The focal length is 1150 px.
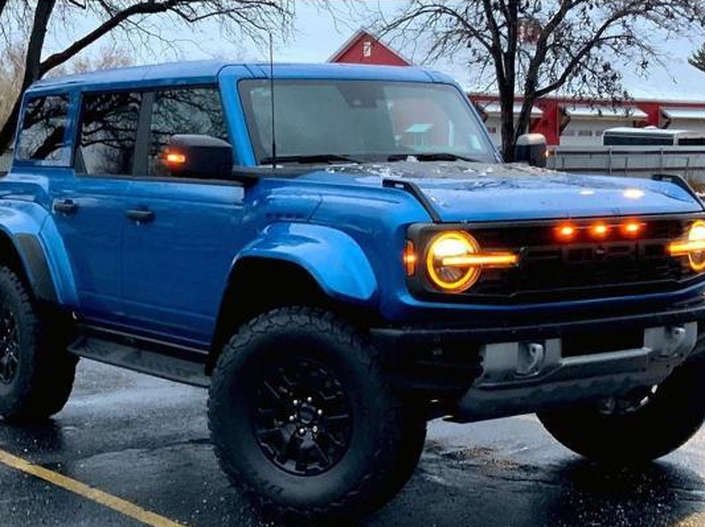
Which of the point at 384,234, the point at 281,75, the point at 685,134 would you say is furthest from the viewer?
the point at 685,134

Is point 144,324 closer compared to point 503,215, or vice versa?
point 503,215

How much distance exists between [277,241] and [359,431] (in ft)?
2.99

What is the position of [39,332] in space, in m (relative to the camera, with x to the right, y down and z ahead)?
(-1.80, 0.39, 6.58)

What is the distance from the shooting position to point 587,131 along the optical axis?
4583 centimetres

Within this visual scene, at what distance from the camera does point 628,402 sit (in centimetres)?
578

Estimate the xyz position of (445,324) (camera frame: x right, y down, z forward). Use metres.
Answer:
(0.36, 0.24, 4.48)

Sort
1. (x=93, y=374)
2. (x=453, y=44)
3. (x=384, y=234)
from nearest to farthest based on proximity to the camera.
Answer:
1. (x=384, y=234)
2. (x=93, y=374)
3. (x=453, y=44)

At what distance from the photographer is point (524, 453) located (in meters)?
6.19

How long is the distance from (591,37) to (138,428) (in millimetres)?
19312

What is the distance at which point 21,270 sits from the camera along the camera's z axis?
22.3ft

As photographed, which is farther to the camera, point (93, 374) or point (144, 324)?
point (93, 374)

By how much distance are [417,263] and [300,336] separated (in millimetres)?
640

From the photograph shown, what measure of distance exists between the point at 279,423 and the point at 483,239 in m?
1.23

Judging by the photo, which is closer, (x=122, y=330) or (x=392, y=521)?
(x=392, y=521)

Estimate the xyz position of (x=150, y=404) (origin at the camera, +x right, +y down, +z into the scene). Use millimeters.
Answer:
(-1299, 909, 7370)

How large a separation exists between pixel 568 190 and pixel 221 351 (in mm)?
1719

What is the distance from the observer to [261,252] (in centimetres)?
491

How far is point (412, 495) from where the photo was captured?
536 centimetres

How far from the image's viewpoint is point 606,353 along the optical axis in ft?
15.6

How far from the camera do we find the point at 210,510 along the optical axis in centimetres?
511

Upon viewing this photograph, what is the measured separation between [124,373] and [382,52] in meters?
11.4

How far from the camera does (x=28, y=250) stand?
656 centimetres
